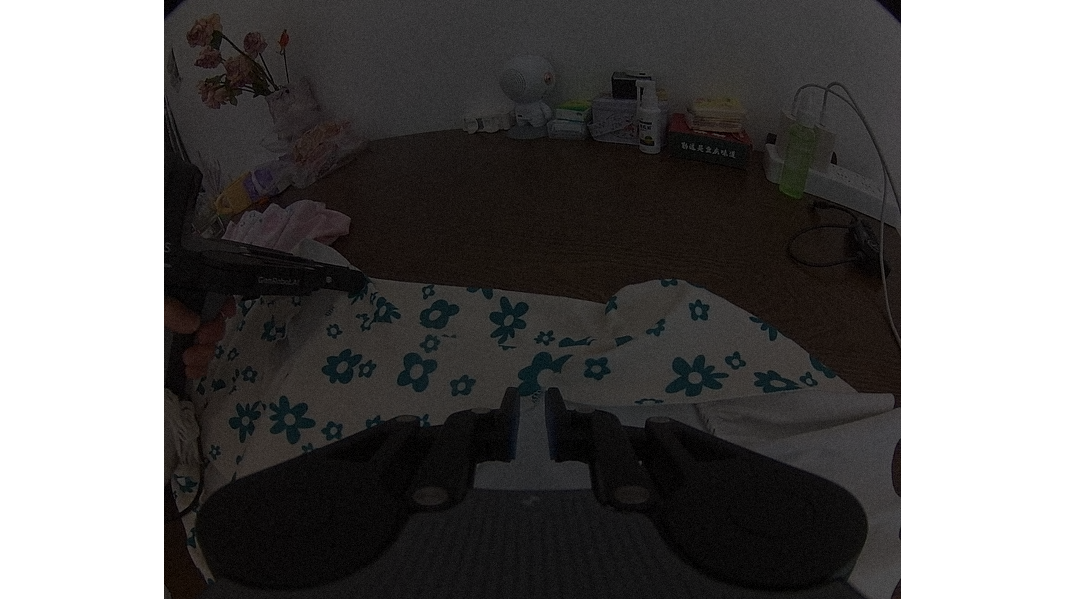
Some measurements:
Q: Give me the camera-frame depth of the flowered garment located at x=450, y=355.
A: 20.9 cm.
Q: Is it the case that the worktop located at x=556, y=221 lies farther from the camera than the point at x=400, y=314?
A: Yes.
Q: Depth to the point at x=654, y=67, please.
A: 37.6 cm.
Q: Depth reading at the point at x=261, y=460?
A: 14.8 cm.
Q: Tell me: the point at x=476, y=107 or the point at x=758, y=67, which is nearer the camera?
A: The point at x=758, y=67.
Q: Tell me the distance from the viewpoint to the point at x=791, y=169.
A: 28.0 cm.
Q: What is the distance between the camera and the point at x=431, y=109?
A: 57.8 cm.
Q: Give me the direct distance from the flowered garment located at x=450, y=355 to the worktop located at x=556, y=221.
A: 16.2 cm.
